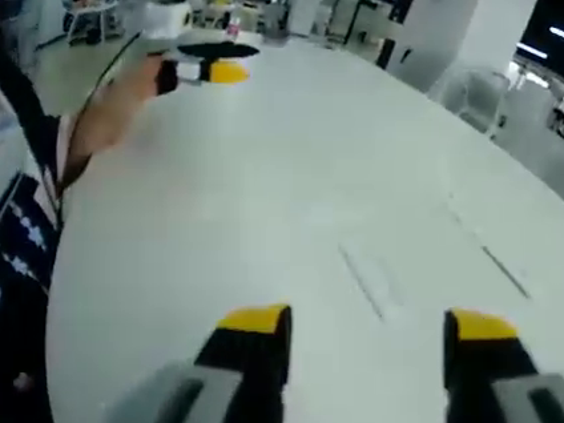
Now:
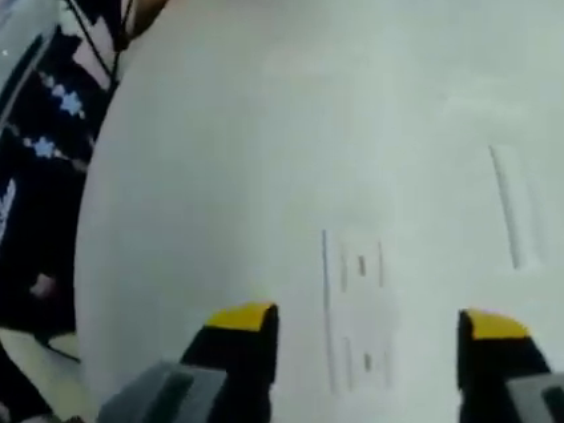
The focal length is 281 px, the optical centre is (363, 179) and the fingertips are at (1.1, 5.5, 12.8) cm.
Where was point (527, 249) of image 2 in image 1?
[387, 303]
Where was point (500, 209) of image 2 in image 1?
[355, 283]
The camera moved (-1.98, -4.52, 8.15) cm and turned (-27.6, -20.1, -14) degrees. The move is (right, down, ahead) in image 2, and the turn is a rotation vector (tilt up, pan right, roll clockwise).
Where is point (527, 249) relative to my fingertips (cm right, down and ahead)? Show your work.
Match in image 1: (387, 303)
Lens distortion: significant, but it mostly cancels in the depth
Without the rotation = (387, 303) rotated by (27.6, 20.1, 14) degrees = (472, 178)
Disparity in y = 178 - 249 = -71 px
Pixels from centre = 178 - 179 = -1 px
Depth = (focal length * move down - pixels from centre * move ahead) / disparity = (281 * (-4.52) - (-1) * 8.15) / (-71) = (-1270.12 - (-8.15)) / (-71) = -1261.97 / (-71) = 17.8 cm
Right of the camera ~ 12.1 cm
Down from the camera ~ 5.2 cm
Offset = (right, down, depth) - fingertips = (12.1, 5.2, 17.8) - (1.1, 5.5, 12.8) = (11.0, -0.3, 5.0) cm
Is that point where the fingertips would close? no
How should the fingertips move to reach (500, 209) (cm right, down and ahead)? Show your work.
Match in image 1: (355, 283)
Lens distortion: significant, but it mostly cancels in the depth
Without the rotation = (355, 283) rotated by (27.6, 20.1, 14) degrees = (447, 152)
Disparity in y = 152 - 209 = -57 px
Pixels from centre = 152 - 179 = -27 px
Depth = (focal length * move down - pixels from centre * move ahead) / disparity = (281 * (-4.52) - (-27) * 8.15) / (-57) = (-1270.12 - (-220.05)) / (-57) = -1050.07 / (-57) = 18.4 cm
Right of the camera ~ 9.8 cm
Down from the camera ~ 2.2 cm
Offset = (right, down, depth) - fingertips = (9.8, 2.2, 18.4) - (1.1, 5.5, 12.8) = (8.7, -3.3, 5.6) cm
Is that point where the fingertips would close? no
